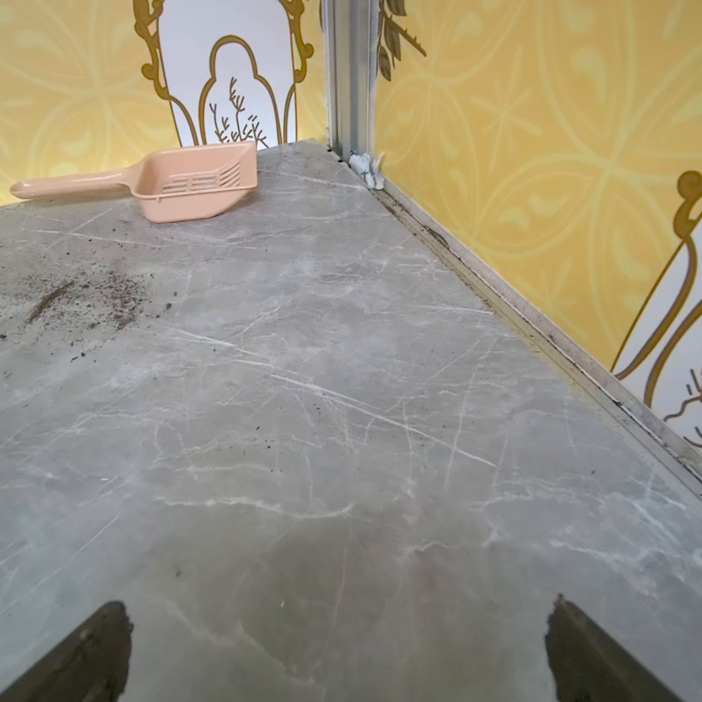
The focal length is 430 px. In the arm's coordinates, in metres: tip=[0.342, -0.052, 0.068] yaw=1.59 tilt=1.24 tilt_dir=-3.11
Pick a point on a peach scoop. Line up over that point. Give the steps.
Peach scoop: pixel (169, 182)
Where the gripper would land: (340, 693)
Error right in the image ≈ -0.142 m
Error up in the image ≈ 0.339 m
Image right, in the arm's axes = (cos(yaw), sin(yaw)) = (cos(1.59), sin(1.59)) = (-0.019, 1.000)
Image up, in the arm's axes = (-sin(yaw), cos(yaw)) = (-1.000, -0.019)
Move = error right × image right + error up × image up = -0.142 × (-0.019, 1.000) + 0.339 × (-1.000, -0.019) = (-0.336, -0.148) m
New position = tip + move = (0.342, -0.052) + (-0.336, -0.148) = (0.006, -0.200) m
Distance to move = √((-0.336)² + (-0.148)²) = 0.367 m
Already lined up (within 0.02 m)? 0.367 ≥ 0.02, so no
